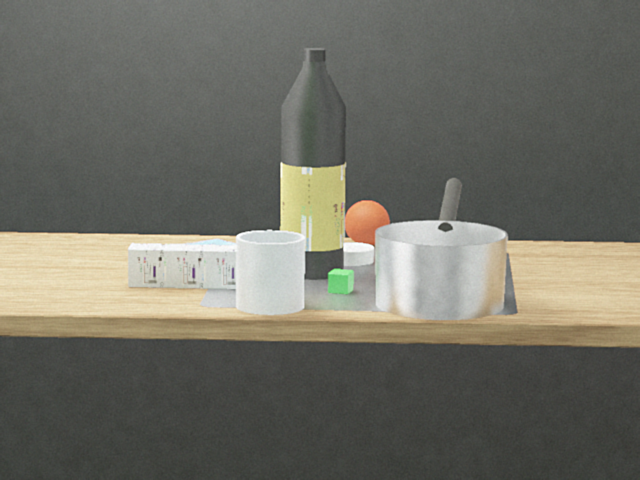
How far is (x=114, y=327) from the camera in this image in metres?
2.43

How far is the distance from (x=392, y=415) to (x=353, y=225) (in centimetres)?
53.3

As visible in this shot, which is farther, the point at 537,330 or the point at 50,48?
the point at 50,48

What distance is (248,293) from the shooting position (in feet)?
8.02

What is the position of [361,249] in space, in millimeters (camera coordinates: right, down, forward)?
(59, 13, 2740)

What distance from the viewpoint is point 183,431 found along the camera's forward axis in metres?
3.28

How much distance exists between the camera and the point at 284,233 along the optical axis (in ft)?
8.20

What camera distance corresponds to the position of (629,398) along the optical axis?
324.8 centimetres

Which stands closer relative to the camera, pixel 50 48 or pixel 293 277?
pixel 293 277

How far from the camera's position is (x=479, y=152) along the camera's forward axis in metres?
3.17

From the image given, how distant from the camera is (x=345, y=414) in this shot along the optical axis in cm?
326.7

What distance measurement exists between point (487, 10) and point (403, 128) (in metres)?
0.23

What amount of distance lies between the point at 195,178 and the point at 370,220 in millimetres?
460

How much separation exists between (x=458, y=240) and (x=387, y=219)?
1.005 ft

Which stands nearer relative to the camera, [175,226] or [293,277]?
[293,277]

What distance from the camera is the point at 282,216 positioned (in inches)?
104.47

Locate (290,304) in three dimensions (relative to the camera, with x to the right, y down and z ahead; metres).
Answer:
(-0.037, 0.082, 2.446)
